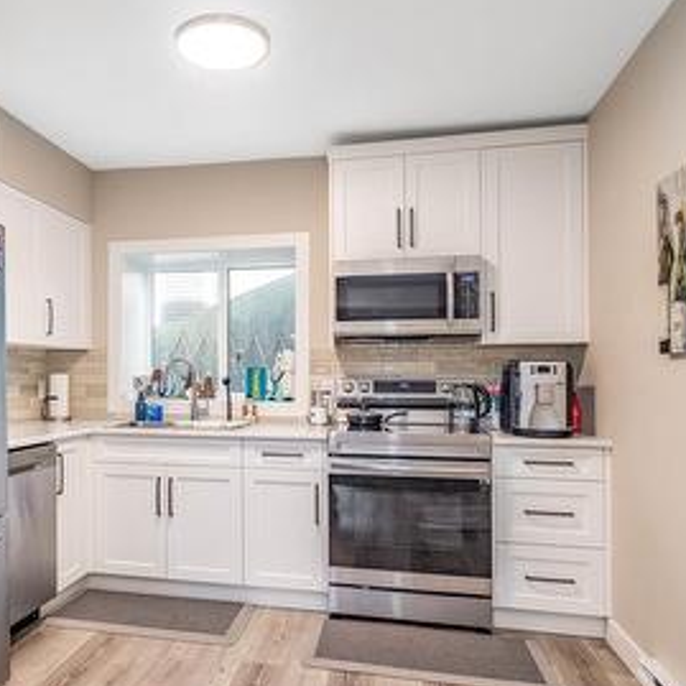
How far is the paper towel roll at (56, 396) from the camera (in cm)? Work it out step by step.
Opposite edges: (57, 373), (58, 420)
True size ≈ 29.5 cm
Apparent size = √((58 − 57)² + (420 − 373)²) = 47 px
Focal length ≈ 590 px
Depth = focal length × true size ÷ apparent size = 590 × 29.5 ÷ 47 = 370.3 cm
